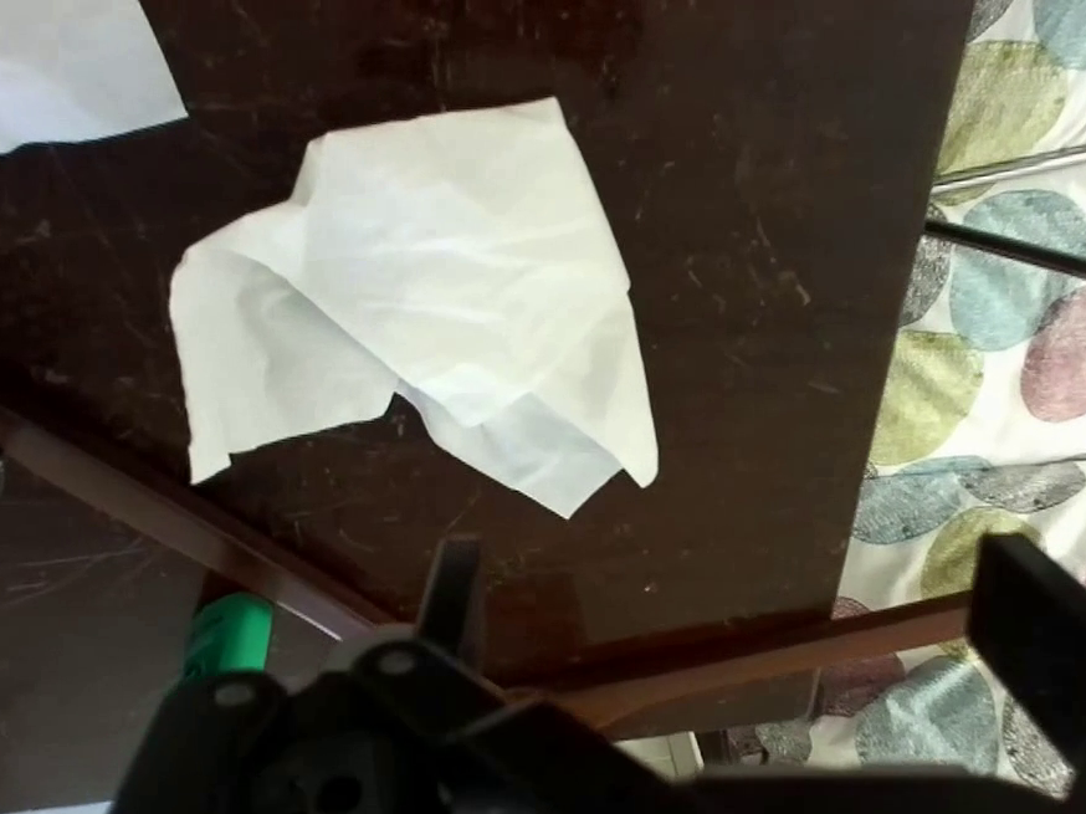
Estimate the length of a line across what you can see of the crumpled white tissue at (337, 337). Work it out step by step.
Real span ≈ 13.9 cm
Opposite edges: (179, 359), (629, 298)
Span in the image = √((629 - 179)² + (359 - 298)²) = 454 px
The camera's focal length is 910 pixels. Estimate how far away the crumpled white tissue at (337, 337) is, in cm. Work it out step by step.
Depth = focal length × real span / span in the image = 910 × 13.9 / 454 = 27.9 cm
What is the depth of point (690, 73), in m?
0.273
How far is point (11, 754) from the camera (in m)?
0.399
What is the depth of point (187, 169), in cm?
27.2
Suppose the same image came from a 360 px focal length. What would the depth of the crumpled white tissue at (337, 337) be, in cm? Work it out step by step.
Depth = focal length × real span / span in the image = 360 × 13.9 / 454 = 11.0 cm
